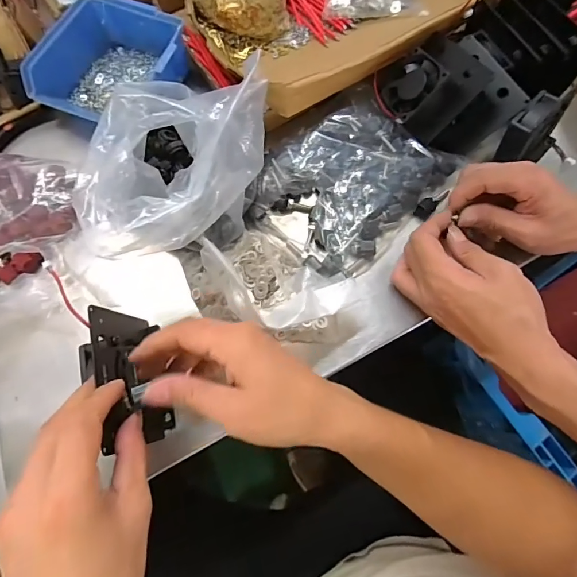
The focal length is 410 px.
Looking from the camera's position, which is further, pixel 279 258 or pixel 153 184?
pixel 279 258

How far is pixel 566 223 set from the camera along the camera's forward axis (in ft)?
1.141

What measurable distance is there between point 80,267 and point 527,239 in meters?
0.405

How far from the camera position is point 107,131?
1.077 feet

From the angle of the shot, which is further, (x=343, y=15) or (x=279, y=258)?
(x=343, y=15)

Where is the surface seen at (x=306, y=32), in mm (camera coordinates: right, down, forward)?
(23, -305, 443)

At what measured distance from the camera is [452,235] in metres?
0.354

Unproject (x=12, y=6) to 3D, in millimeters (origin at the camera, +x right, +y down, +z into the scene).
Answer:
(-297, -306, 405)

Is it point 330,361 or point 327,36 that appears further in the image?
point 327,36

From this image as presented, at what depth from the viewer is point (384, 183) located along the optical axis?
0.393 meters

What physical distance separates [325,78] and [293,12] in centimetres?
15.6

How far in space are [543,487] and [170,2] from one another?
0.593m

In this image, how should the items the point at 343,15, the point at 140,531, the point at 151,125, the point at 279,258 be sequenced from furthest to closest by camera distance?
the point at 343,15, the point at 279,258, the point at 151,125, the point at 140,531

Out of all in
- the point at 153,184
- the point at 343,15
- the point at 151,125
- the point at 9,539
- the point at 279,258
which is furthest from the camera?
the point at 343,15

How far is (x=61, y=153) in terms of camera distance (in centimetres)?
42.6

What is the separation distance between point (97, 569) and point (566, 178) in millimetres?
519

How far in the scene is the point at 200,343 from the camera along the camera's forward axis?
0.275 metres

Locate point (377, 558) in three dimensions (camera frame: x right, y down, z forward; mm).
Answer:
(93, 271, 467)

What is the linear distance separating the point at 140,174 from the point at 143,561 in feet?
0.880

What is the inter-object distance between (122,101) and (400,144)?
0.269m

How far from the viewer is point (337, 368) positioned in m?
0.369

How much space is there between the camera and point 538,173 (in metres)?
0.324

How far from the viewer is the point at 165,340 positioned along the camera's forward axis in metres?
0.286
